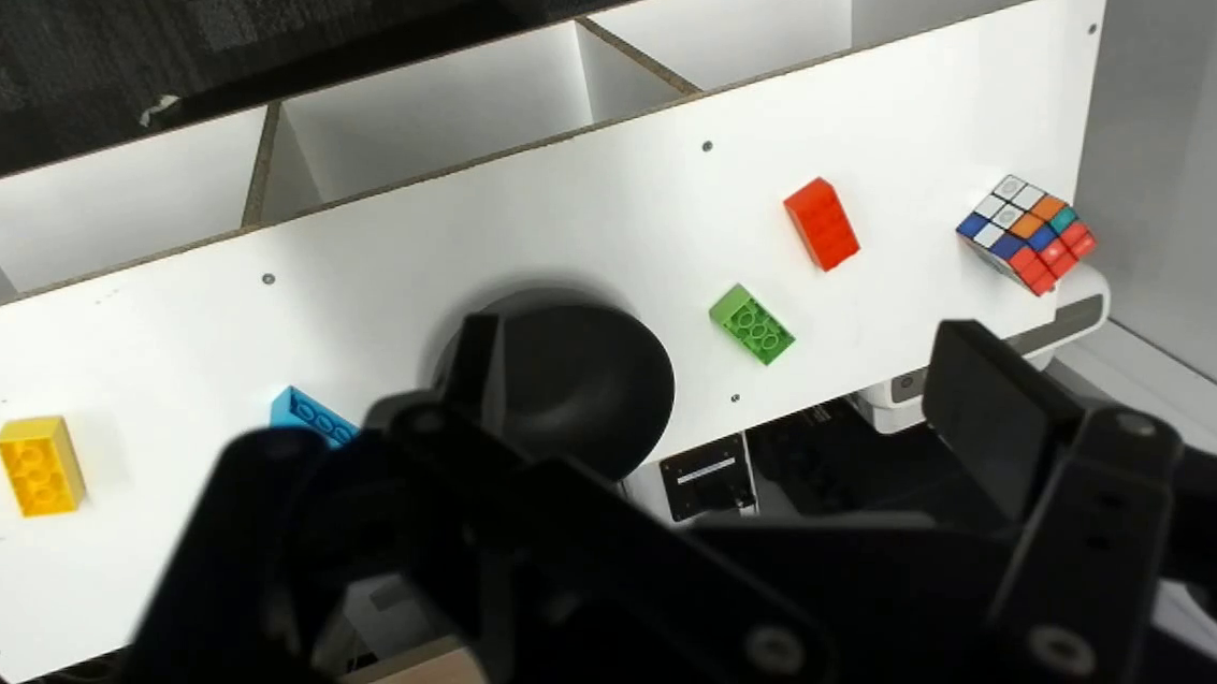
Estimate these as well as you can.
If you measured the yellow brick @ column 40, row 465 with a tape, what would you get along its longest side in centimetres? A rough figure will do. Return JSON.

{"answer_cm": 7}

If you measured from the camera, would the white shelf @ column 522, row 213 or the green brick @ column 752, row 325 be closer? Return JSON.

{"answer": "white shelf"}

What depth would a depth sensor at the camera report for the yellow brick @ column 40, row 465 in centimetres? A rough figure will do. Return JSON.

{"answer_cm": 49}

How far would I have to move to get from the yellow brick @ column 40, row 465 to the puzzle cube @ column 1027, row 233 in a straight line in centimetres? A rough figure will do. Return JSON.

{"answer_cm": 70}

